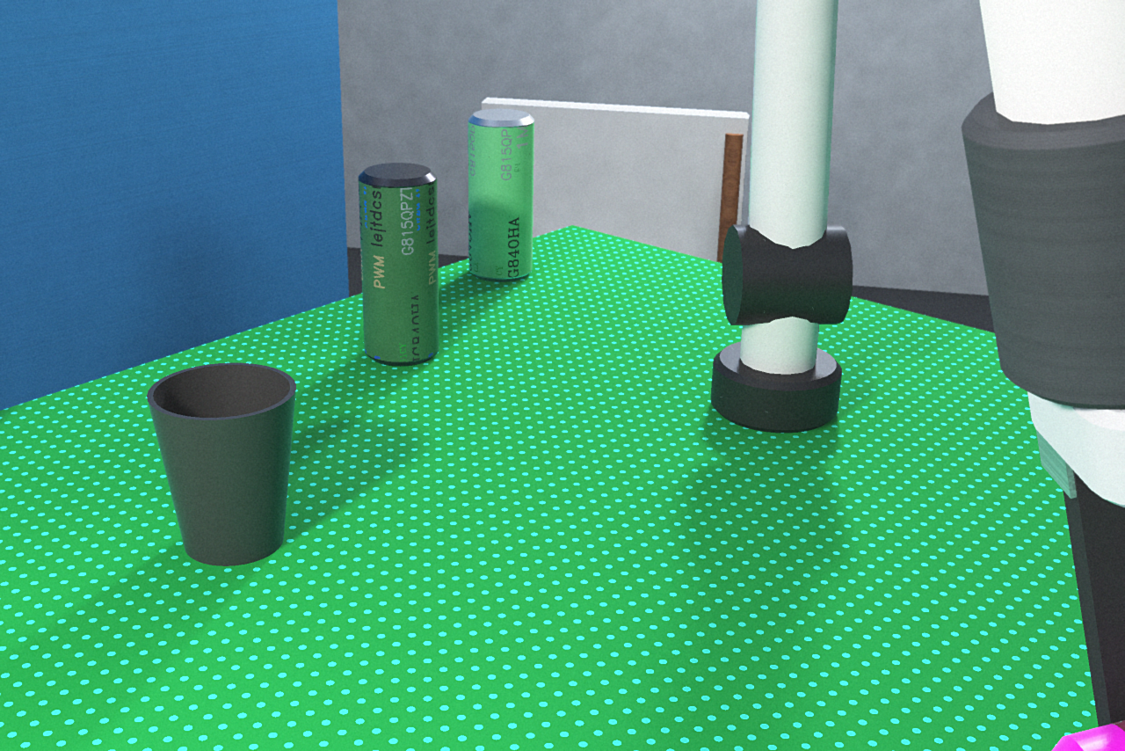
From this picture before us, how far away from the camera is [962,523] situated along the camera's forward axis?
77.4cm

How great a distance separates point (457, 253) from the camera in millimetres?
4215

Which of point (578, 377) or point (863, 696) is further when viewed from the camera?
point (578, 377)

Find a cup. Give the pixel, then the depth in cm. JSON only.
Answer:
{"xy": [227, 457], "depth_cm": 68.2}

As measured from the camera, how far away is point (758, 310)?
0.856m

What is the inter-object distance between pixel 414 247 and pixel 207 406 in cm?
23.9

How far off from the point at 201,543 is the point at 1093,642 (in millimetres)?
448

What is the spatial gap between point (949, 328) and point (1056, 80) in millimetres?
779

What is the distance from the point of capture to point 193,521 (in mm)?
704

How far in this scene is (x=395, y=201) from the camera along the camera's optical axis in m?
0.919

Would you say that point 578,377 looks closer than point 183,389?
No

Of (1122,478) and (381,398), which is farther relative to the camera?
(381,398)

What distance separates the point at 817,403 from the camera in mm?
874

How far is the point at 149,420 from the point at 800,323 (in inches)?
16.34

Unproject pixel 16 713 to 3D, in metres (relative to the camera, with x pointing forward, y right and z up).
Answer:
(0.597, -0.236, -0.146)

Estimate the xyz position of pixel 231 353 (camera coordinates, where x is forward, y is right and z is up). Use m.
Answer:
(0.985, -0.235, 0.016)

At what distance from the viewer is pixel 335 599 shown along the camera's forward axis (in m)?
0.687

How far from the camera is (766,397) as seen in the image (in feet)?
2.848
